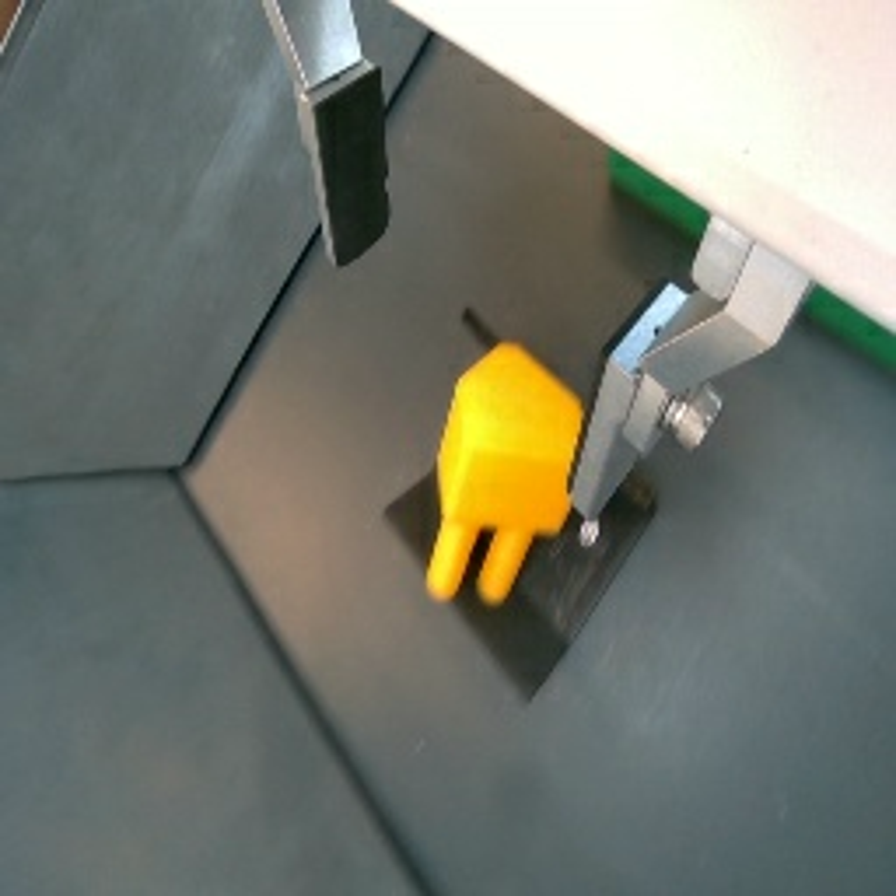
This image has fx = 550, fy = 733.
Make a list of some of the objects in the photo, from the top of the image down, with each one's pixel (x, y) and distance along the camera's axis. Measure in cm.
- green plastic object: [687, 215], 31.1 cm
- yellow plug: [512, 428], 24.8 cm

